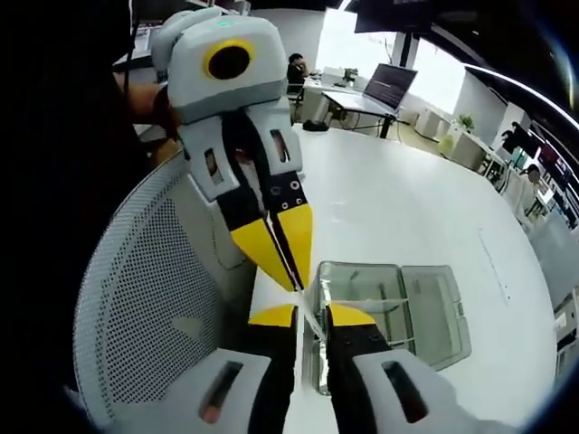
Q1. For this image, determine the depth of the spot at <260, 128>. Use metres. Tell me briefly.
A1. I'd estimate 0.116 m.

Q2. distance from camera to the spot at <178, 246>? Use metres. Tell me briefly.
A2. About 0.186 m from the camera.

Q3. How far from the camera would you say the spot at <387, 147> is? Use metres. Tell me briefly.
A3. Close to 0.669 m.

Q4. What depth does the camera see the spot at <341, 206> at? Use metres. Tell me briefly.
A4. Maybe 0.388 m.

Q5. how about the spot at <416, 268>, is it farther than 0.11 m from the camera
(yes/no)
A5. Yes

